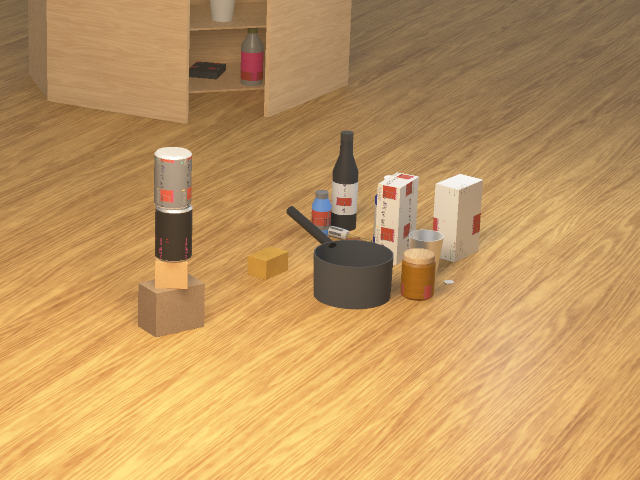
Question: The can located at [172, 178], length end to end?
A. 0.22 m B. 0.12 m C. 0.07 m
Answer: B

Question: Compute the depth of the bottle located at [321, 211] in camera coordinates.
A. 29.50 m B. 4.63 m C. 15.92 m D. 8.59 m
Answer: B

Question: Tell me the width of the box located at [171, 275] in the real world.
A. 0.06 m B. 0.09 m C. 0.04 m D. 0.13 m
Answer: A

